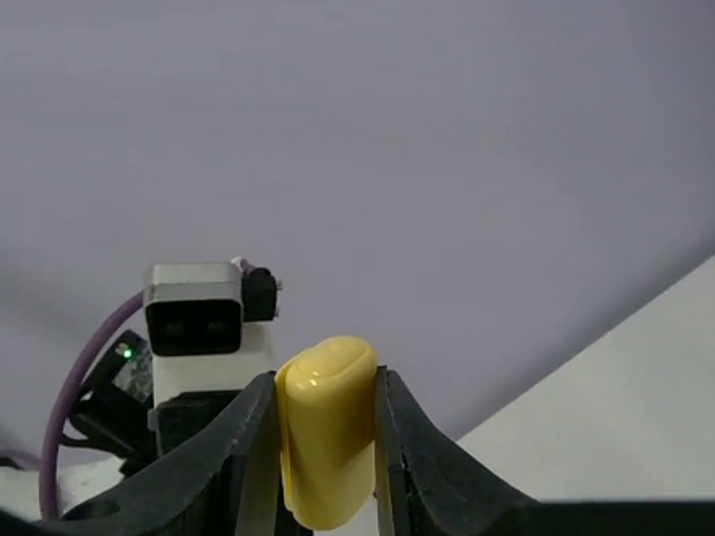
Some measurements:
How far is the surface at (93, 397) to the surface at (86, 204)?
A. 1688 mm
B. 809 mm
C. 186 mm
D. 388 mm
D.
Say which is more distant from the camera: the surface at (138, 183) or the surface at (500, 363).
A. the surface at (138, 183)
B. the surface at (500, 363)
B.
The surface at (93, 397) or the surface at (646, 39), farther from camera?
A. the surface at (646, 39)
B. the surface at (93, 397)
A.
Say the depth of the surface at (694, 221).
A. 444 mm
B. 726 mm
C. 272 mm
B.
Checking: how far is the surface at (540, 225) from my camera right now?
A. 718 mm
B. 2094 mm
C. 1466 mm
D. 1026 mm
A.
depth from camera for the surface at (86, 204)
A. 1368 mm
B. 670 mm
C. 328 mm
B.
Can you estimate how far the surface at (500, 363) is from the surface at (646, 39)?
A. 837 mm
B. 1829 mm
C. 383 mm
D. 3993 mm
C.
